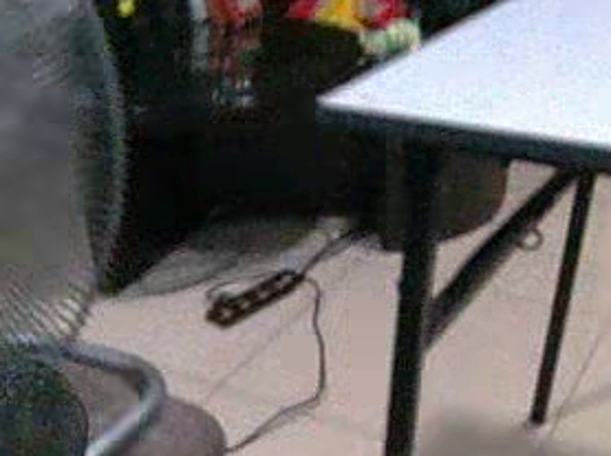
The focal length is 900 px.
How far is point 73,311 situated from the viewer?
0.64 m

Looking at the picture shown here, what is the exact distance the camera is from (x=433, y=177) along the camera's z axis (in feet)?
2.22

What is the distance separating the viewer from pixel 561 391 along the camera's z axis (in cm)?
137.2

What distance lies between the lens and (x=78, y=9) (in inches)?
21.95

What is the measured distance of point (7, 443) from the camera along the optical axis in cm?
7.8

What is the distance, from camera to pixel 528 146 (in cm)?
57.0

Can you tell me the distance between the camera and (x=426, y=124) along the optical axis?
60.0 centimetres
